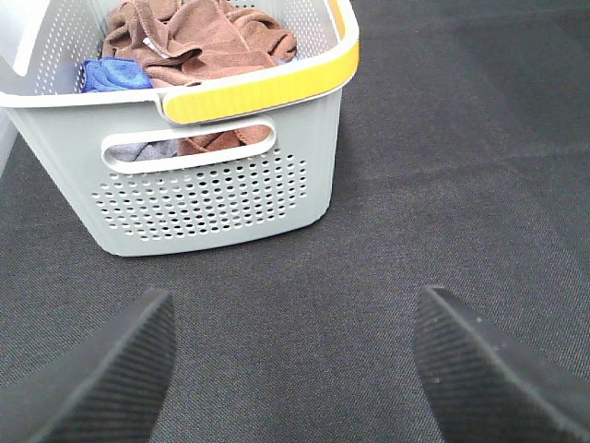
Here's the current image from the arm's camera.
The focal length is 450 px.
- I need to know if the grey perforated basket located at 213,194 is closer than 170 mm to the camera. Answer in JSON.
- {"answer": false}
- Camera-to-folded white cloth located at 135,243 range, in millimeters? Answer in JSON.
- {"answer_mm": null}
- What depth does the camera see point 289,185 at, in millimeters? Answer in JSON.
- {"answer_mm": 384}
- Of point 259,209 and point 140,106, which sits deeper in the scene? Answer in JSON.
- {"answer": "point 259,209"}
